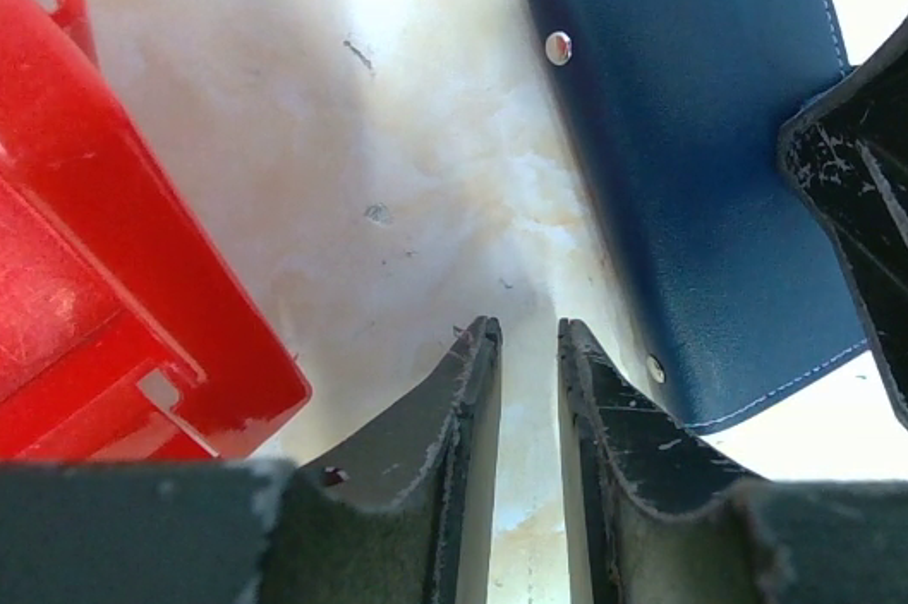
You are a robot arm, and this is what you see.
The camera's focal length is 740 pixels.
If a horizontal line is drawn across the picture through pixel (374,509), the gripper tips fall above it.
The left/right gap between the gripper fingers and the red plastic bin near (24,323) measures 8.0 cm to the left.
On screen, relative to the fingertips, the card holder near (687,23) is higher.
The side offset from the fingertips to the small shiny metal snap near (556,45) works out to 0.6 cm to the right.
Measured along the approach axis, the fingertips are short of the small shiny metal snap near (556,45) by 4.9 cm.
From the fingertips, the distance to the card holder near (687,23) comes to 7.6 cm.
